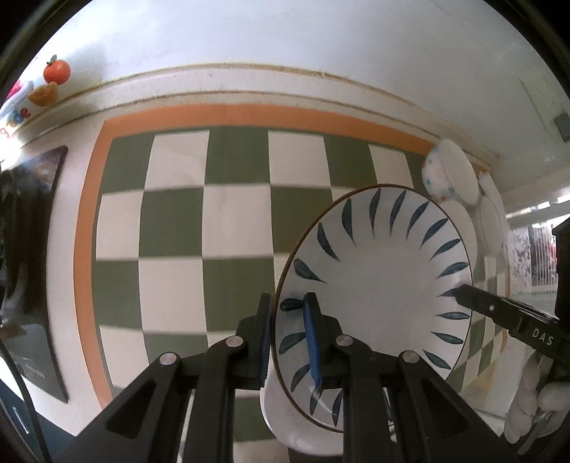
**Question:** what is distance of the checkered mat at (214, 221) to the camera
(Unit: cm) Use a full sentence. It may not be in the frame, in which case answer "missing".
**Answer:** The checkered mat at (214, 221) lies at roughly 22.7 cm from the camera.

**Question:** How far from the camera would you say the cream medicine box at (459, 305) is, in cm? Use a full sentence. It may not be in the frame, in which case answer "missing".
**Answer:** missing

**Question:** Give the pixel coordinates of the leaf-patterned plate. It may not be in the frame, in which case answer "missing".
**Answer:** (377, 285)

